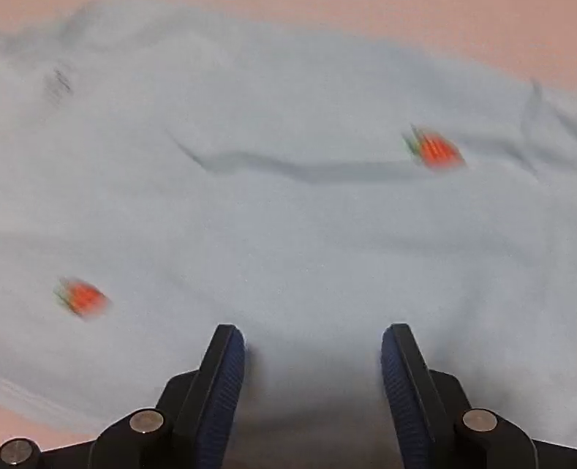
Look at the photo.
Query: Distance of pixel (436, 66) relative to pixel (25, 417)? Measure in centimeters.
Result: Best guess: 21.2 cm.
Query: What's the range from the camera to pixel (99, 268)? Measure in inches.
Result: It's 5.9 in away.
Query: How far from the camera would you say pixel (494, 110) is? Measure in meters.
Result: 0.167 m or so.
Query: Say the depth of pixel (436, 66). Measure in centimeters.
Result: Somewhere near 17.9 cm.
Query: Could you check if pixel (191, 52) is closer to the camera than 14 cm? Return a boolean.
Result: false
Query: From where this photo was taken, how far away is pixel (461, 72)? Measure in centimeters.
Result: Looks like 17.7 cm.
